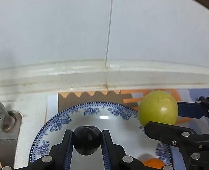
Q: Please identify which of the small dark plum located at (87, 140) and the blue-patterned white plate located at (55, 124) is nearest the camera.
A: The small dark plum.
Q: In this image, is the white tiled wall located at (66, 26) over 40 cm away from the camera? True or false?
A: False.
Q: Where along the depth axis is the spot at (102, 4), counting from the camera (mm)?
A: ~217 mm.
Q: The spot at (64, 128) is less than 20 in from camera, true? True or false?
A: True.
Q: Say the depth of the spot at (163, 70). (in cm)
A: ~33.5 cm.
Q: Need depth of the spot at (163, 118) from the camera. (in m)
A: ~0.127 m.
